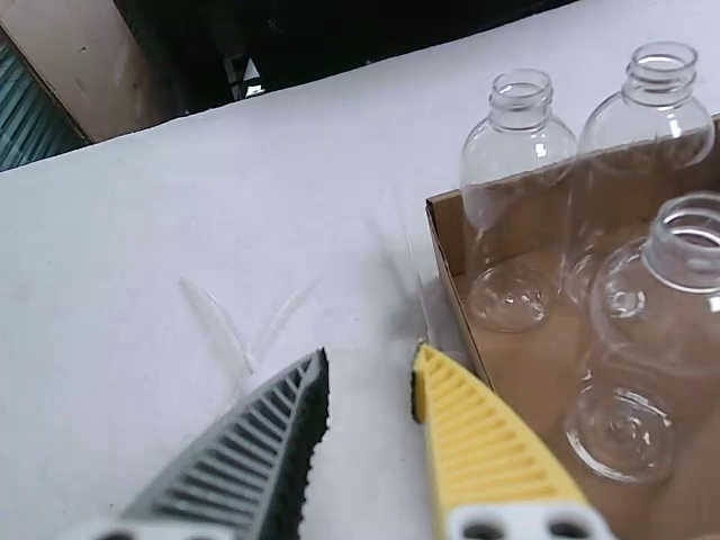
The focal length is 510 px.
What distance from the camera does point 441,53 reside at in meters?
0.41

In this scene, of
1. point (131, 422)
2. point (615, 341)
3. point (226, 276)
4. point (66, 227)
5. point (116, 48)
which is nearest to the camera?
point (615, 341)

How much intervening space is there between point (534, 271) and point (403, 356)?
0.240 feet

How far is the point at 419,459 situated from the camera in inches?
8.10

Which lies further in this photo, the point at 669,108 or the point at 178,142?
the point at 178,142

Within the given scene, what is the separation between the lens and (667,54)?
157mm

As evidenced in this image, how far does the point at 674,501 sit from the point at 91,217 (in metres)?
0.38

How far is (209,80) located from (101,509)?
3.816 ft

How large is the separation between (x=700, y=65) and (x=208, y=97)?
1.13 meters

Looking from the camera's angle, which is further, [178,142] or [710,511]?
[178,142]

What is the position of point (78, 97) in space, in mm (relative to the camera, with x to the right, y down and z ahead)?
(-481, -295, 869)

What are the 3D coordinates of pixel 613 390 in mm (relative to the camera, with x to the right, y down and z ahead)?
(102, 48, 205)

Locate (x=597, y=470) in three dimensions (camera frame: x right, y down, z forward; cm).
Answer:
(8.7, 7.4, 18.8)

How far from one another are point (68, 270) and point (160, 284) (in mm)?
76

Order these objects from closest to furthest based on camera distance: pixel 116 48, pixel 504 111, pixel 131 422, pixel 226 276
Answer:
pixel 504 111, pixel 131 422, pixel 226 276, pixel 116 48

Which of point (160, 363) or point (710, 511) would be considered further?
point (160, 363)

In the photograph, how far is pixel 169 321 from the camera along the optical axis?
11.21 inches

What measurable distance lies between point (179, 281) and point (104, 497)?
0.402 feet

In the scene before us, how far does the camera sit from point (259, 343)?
0.26 metres

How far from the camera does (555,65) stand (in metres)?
0.36

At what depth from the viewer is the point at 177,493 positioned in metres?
0.09

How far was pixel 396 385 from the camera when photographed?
22.9 centimetres

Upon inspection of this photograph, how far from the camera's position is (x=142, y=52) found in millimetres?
1101
